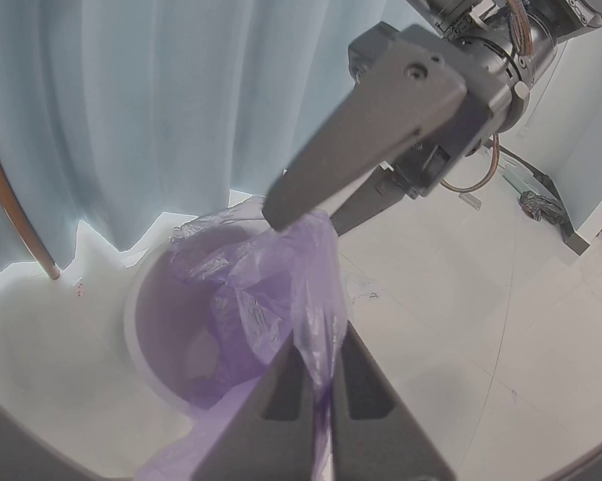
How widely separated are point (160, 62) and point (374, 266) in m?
0.66

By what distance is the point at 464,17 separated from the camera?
9.9 cm

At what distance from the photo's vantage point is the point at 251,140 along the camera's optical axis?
1.816 feet

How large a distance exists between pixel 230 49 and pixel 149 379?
1.407ft

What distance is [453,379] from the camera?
48.6 centimetres

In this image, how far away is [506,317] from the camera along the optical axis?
62.1cm

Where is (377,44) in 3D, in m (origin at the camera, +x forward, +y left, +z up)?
(0.115, -0.044, 0.112)

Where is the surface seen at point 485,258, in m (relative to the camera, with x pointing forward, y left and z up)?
(0.785, -0.649, -0.088)

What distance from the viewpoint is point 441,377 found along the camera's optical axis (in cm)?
48.6

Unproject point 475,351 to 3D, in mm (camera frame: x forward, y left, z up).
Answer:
(542, -423, -295)

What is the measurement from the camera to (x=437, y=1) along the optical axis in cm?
10.3

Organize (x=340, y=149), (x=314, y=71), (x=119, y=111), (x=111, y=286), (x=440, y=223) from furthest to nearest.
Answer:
1. (x=440, y=223)
2. (x=314, y=71)
3. (x=111, y=286)
4. (x=119, y=111)
5. (x=340, y=149)

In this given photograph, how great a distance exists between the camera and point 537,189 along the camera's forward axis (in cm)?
132.0

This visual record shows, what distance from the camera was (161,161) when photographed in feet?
1.54

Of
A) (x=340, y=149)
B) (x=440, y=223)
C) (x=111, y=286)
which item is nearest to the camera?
(x=340, y=149)

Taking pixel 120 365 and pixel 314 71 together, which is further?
pixel 314 71

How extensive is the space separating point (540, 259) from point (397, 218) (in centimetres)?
74.2

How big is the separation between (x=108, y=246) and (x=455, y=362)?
0.82m

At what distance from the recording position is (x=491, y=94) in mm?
64

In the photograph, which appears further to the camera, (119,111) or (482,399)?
(482,399)

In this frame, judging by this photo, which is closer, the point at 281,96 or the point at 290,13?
the point at 290,13

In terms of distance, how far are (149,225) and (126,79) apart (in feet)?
1.04

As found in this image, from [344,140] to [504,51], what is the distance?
0.388ft
